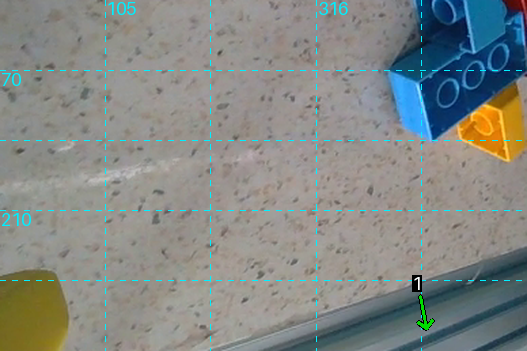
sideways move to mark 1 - Right 6.1 cm.
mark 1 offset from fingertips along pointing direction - 15.4 cm.
